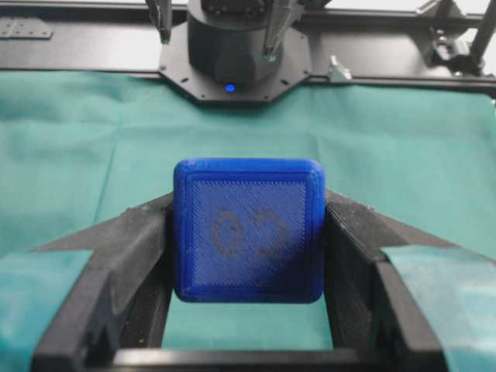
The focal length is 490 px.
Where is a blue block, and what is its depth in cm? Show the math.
Pixel: (249, 215)
Opposite edges: (174, 229), (320, 231)
Apparent size = sqrt((320 - 174)^2 + (231 - 229)^2) = 146 px
Actual size: about 4.1 cm
Depth = focal length * actual size / apparent size = 490 * 4.1 / 146 = 13.8 cm
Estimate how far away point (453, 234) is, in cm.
50.1
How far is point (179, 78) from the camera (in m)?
0.616
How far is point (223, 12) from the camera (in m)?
0.583
